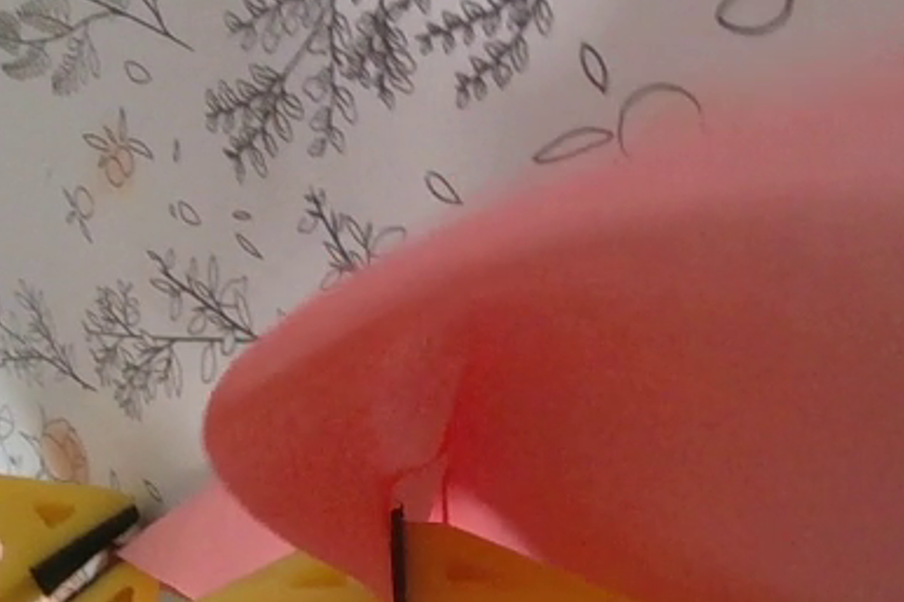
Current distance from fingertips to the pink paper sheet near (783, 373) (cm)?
4.3 cm.
